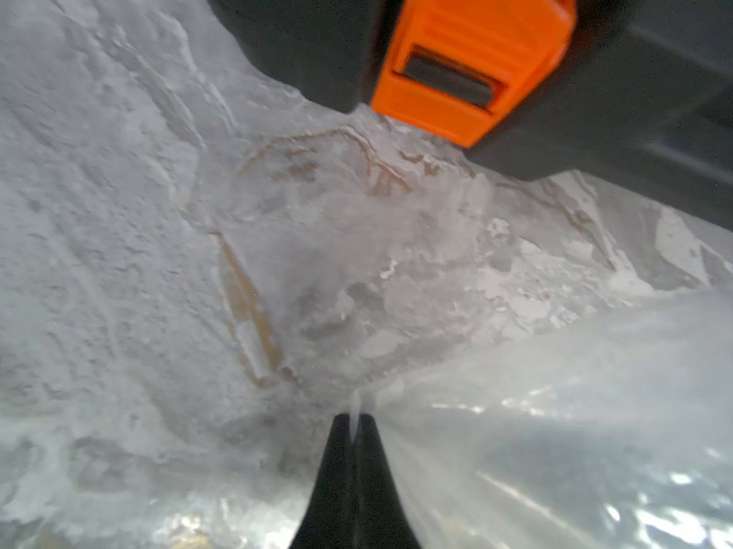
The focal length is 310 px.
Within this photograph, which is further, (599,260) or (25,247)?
(599,260)

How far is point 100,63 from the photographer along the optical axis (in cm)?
10.1

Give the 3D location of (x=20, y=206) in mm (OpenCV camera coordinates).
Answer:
(-113, -21, 96)

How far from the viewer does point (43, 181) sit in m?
0.097

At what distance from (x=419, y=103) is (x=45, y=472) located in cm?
15.4

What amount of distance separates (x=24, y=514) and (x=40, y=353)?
0.045 meters

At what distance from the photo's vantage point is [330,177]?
0.374 ft

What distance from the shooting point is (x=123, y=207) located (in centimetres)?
10.1

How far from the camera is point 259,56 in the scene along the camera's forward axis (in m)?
0.090

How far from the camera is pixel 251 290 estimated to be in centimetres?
10.7

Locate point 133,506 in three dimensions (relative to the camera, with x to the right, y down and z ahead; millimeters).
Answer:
(-74, 69, 99)

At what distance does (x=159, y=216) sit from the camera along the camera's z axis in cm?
10.3

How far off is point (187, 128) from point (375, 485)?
4.67 inches

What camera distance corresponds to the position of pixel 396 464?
0.383 feet

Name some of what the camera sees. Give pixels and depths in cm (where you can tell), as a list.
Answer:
- zip-top bag (591, 451)
- black case (662, 120): 7.2 cm

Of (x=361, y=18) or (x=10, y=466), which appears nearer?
(x=361, y=18)

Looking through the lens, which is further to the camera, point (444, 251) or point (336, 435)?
point (444, 251)

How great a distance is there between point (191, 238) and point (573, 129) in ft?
0.394
